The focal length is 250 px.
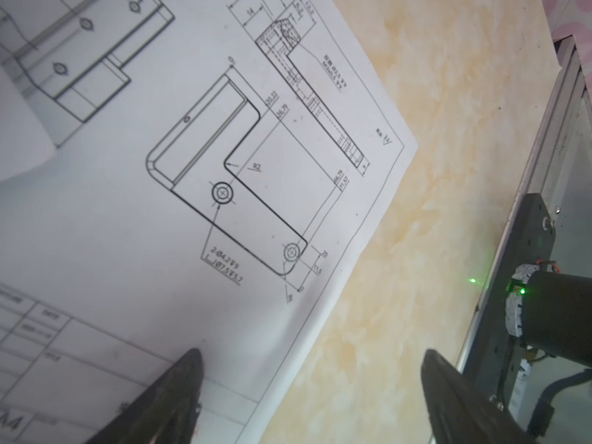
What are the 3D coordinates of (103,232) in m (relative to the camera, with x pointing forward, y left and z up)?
(0.080, 0.059, -0.003)

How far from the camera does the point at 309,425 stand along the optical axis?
0.121 m

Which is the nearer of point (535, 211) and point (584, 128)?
point (535, 211)

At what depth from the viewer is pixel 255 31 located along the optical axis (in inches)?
3.91

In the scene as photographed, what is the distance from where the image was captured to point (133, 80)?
0.083 m

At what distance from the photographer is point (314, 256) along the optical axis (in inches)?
4.56

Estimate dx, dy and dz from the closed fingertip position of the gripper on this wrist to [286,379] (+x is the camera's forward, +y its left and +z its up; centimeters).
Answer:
(1.8, 0.9, -1.5)

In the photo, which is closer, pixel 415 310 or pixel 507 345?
pixel 415 310

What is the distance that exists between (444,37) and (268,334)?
19.5cm

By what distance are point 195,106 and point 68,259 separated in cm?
5.9

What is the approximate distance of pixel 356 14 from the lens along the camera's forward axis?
0.398ft

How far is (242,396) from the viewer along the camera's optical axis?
102mm

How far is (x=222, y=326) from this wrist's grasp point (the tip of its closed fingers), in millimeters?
36

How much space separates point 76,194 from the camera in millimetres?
77

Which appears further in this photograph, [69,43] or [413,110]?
[413,110]

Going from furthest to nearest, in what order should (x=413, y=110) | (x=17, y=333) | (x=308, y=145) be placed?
(x=413, y=110) > (x=308, y=145) > (x=17, y=333)

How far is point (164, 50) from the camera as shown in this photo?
0.282 feet

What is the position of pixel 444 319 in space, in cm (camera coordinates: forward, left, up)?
(16.9, -10.5, -6.4)

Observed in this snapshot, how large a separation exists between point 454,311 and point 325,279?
120 millimetres

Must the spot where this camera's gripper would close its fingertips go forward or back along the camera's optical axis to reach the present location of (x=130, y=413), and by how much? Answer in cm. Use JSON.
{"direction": "back", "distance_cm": 2.6}

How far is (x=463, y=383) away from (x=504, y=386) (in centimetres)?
19.7

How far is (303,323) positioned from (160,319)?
0.058 m

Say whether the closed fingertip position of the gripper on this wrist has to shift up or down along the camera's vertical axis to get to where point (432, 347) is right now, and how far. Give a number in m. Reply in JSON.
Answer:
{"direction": "down", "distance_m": 0.029}

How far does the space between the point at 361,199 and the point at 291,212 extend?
4.1 cm

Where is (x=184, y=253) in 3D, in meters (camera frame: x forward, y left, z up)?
(0.091, 0.039, -0.010)

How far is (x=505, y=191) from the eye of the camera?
0.202 m

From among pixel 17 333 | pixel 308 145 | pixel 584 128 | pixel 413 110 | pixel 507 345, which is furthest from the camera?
pixel 584 128
